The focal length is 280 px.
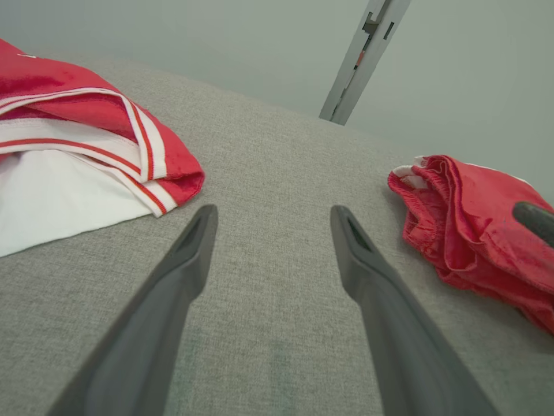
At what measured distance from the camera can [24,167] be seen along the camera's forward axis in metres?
0.171

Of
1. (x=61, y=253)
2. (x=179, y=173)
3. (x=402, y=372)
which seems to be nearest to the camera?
(x=402, y=372)

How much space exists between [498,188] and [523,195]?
3.3cm

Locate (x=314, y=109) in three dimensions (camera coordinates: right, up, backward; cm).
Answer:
(9.5, 24.7, -70.3)

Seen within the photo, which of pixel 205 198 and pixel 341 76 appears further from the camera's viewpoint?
pixel 341 76

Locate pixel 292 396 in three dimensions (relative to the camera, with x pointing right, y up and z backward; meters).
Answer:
(0.008, -0.096, -0.145)

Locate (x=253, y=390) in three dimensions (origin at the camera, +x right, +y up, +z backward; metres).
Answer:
(-0.012, -0.091, -0.141)

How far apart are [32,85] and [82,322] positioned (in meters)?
0.172

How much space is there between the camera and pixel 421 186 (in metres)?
0.262

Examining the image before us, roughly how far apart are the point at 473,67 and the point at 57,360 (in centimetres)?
85.9

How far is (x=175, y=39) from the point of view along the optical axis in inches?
23.11

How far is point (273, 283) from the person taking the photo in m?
0.182

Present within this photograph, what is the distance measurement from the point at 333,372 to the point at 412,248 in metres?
0.136

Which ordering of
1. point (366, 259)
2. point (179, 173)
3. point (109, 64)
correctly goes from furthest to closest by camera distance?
point (109, 64) > point (179, 173) > point (366, 259)

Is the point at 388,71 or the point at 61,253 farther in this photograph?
the point at 388,71

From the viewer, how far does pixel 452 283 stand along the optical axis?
8.85 inches

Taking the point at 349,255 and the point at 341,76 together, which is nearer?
the point at 349,255

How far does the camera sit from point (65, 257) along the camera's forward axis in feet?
0.493

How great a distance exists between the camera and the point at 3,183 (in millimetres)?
162

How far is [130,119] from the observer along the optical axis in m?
0.192

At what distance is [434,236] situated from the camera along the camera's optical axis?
221 mm

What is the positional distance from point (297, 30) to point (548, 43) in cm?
56.8

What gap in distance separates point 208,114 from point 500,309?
1.064 feet
